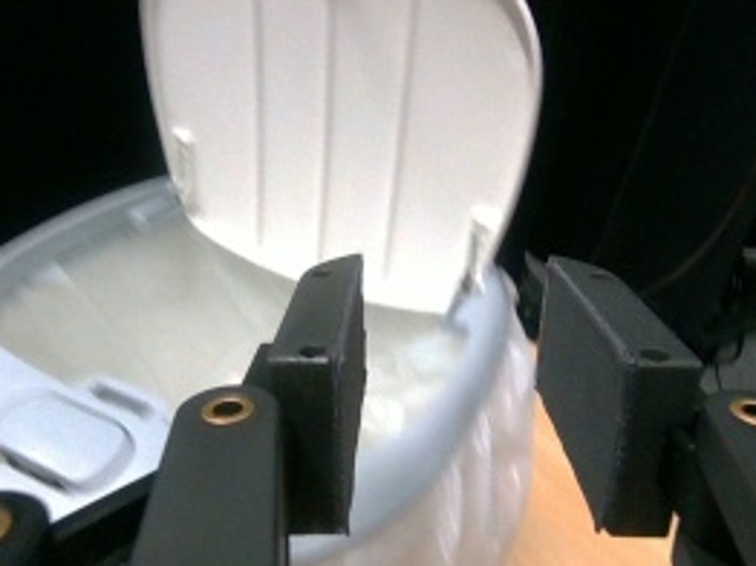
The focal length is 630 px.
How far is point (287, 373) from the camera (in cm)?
7.4
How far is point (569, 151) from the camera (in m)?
1.497
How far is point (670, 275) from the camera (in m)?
1.494
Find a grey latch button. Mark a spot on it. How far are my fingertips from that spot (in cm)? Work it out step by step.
Where the fingertips would meet: pixel (440, 318), depth ~ 11.2 cm
Grey latch button: pixel (56, 440), depth ~ 16.5 cm
Forward = object depth - fingertip depth = 16.5 - 11.2 = 5.3 cm
Right of the fingertips ~ -9.7 cm
Down from the fingertips ~ 3.5 cm
Straight-line distance = sqrt(forward**2 + right**2 + down**2) = sqrt(5.3**2 + (-9.7)**2 + 3.5**2) = 11.6 cm
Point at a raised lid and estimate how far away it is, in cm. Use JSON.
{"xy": [344, 96], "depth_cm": 24.8}
